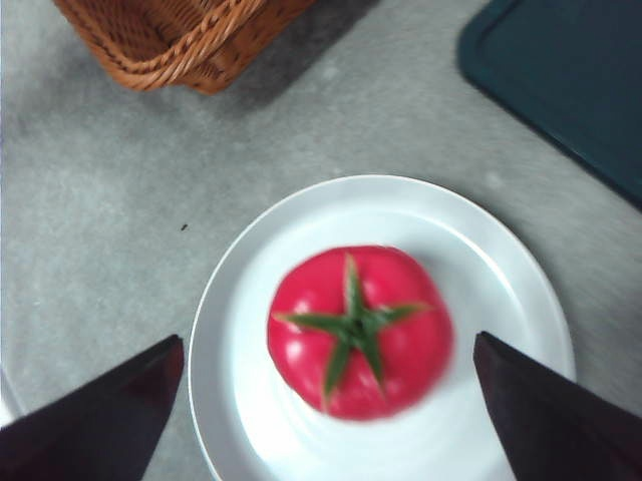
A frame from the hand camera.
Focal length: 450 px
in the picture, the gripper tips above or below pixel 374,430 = above
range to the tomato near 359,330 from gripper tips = 4.8cm
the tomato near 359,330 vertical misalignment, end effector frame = down: 2.1cm
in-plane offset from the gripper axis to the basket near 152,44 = left: 12.0cm, then up: 8.4cm
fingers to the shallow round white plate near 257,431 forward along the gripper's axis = 8.1cm
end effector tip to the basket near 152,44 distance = 27.5cm
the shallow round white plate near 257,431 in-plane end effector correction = left: 3.8cm, then down: 10.8cm
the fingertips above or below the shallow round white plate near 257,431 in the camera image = above
